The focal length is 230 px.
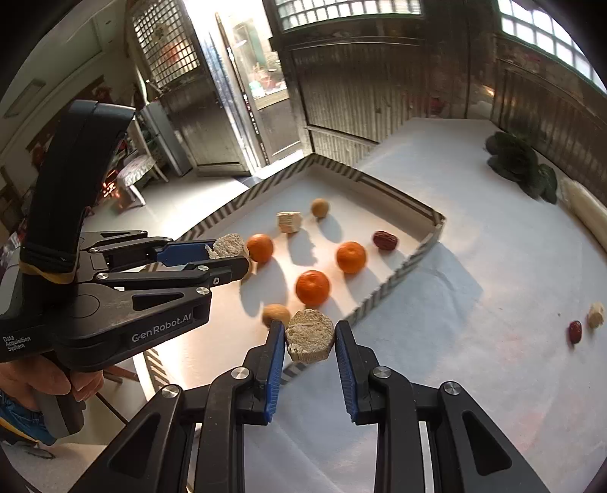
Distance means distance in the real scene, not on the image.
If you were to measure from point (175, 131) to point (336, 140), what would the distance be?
1.826m

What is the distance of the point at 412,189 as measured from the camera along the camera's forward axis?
0.962 ft

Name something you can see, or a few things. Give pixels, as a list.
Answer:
- long white radish (584,216)

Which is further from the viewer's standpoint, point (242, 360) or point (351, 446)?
point (242, 360)

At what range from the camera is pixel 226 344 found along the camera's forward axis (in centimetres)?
21.8

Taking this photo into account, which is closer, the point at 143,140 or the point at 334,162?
the point at 334,162

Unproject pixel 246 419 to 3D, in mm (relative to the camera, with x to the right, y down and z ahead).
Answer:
(-20, 51, 66)

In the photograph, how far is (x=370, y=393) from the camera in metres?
0.072

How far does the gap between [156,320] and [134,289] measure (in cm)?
2.9

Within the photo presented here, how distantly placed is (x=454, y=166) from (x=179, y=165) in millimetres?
2689

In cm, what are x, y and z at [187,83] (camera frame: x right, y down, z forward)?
(-92.1, -145.4, 122.3)

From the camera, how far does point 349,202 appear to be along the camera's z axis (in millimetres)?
299

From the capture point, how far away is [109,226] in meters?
2.212

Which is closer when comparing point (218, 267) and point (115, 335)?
point (115, 335)

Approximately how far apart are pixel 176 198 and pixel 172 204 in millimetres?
95

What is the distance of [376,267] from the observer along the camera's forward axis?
23.5 cm

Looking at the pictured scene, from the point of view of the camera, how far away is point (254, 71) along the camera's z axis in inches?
51.36

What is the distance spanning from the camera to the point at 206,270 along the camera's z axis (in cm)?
12.8
